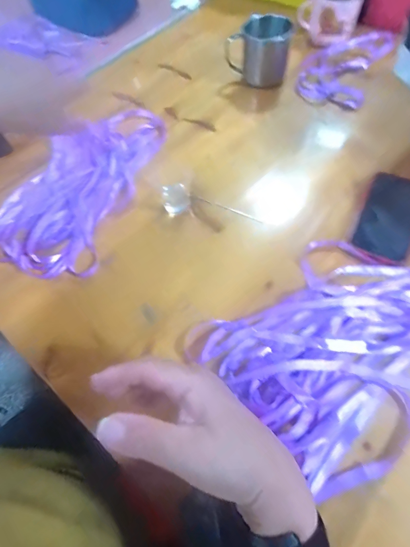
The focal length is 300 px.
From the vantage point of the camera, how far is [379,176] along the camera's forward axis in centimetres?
41.4

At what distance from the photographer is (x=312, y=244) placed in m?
0.366

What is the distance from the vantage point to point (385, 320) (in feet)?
1.019

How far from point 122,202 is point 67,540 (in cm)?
35.9

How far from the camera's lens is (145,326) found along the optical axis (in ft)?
1.101

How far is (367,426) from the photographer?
271 mm

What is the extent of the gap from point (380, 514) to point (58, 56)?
0.879 metres

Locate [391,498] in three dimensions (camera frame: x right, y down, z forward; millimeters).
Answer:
(154, 186, 248)

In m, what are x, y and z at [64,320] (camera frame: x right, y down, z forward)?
(-0.160, 0.054, 0.344)

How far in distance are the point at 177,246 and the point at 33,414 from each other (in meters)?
0.363

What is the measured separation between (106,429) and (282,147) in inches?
17.06

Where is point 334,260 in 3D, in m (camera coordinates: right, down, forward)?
(0.152, -0.015, 0.351)

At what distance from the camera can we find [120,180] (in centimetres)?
42.6

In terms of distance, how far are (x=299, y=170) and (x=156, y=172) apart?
0.205 metres

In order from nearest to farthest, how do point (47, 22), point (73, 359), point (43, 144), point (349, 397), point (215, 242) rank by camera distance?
point (349, 397) → point (73, 359) → point (215, 242) → point (43, 144) → point (47, 22)

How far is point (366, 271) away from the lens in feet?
1.114

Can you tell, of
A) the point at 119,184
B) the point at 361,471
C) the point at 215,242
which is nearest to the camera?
the point at 361,471

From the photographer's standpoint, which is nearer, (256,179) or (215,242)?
(215,242)

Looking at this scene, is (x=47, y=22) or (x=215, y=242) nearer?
(x=215, y=242)

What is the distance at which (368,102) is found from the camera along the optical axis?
484 mm

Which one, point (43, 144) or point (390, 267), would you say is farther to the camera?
point (43, 144)

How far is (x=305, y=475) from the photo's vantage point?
252 mm

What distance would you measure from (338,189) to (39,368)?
431 millimetres
